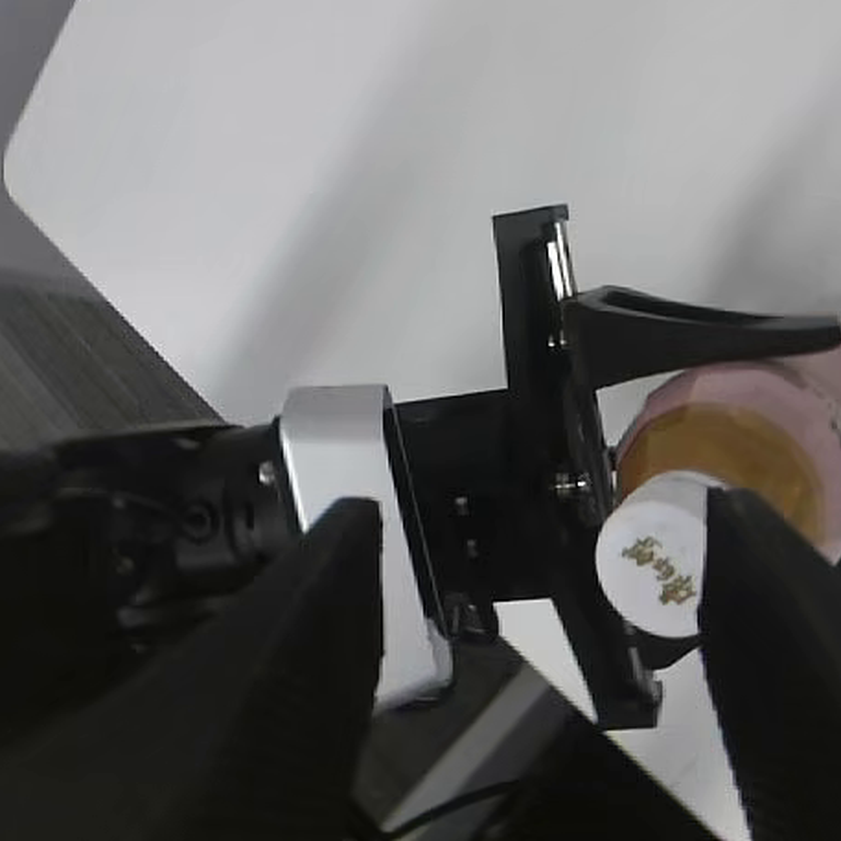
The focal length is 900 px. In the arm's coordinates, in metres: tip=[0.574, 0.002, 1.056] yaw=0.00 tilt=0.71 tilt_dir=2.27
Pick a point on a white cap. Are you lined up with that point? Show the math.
White cap: pixel (652, 538)
Going straight down, the gripper lands at: (688, 523)
Gap right in the picture: about -0.008 m
Gap up in the picture: about -0.003 m
Picture right, in the arm's axes = (cos(yaw), sin(yaw)) = (cos(0.00), sin(0.00)) = (1.000, 0.000)
Picture up, in the arm's axes = (-sin(yaw), cos(yaw)) = (0.000, 1.000)
Move = gap right * picture right + gap up * picture up = -0.008 * (1.000, 0.000) + (-0.003) * (0.000, 1.000) = (-0.008, -0.003) m
Target = tip + move = (0.574, 0.002) + (-0.008, -0.003) = (0.566, -0.001) m
Distance to move = sqrt((-0.008)^2 + (-0.003)^2) = 0.009 m
Lined up (within 0.02 m)? 0.009 < 0.02, so yes
